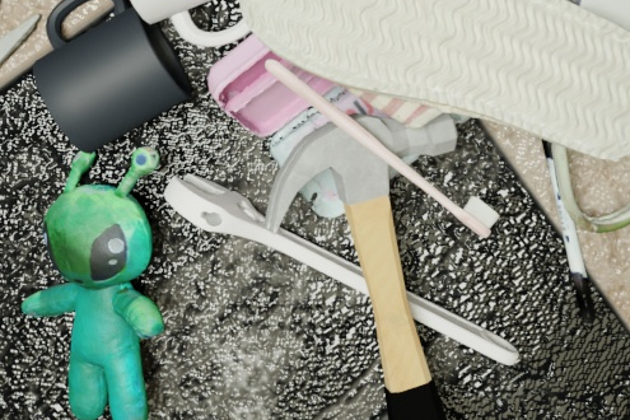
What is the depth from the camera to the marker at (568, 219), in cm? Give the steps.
Edge pixels: (551, 143), (587, 318)
Physical span across the view ≈ 12.7 cm
Span in the image = √((587 − 551)² + (318 − 143)²) = 179 px
Focal length ≈ 1170 px
Depth = focal length × physical span / span in the image = 1170 × 12.7 / 179 = 83.0 cm
